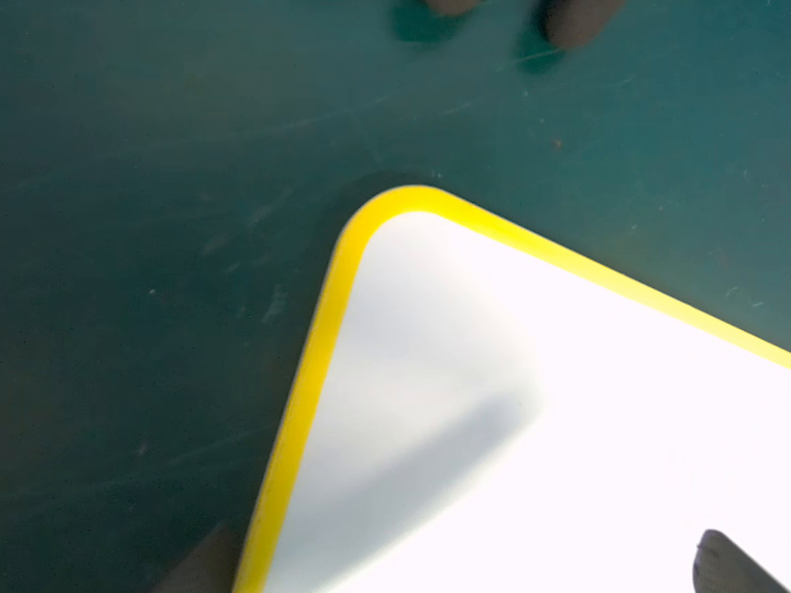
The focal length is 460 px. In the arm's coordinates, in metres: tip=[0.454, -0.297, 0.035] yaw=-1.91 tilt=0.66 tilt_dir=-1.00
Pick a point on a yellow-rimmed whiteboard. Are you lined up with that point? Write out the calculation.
Yellow-rimmed whiteboard: at (532, 420)
Going straight down, the gripper lands at: (428, 485)
Error right in the picture ≈ 0.030 m
Error up in the picture ≈ 0.012 m
Picture right, in the arm's axes = (cos(yaw), sin(yaw)) = (cos(-1.91), sin(-1.91)) = (-0.333, -0.943)
Picture up, in the arm's axes = (-sin(yaw), cos(yaw)) = (0.943, -0.333)
Move = error right × picture right + error up × picture up = 0.030 × (-0.333, -0.943) + 0.012 × (0.943, -0.333) = (0.001, -0.032) m
Target = tip + move = (0.454, -0.297) + (0.001, -0.032) = (0.455, -0.329) m
Distance to move = √(0.001² + (-0.032)²) = 0.032 m
Lined up (within 0.02 m)? 0.032 ≥ 0.02, so no
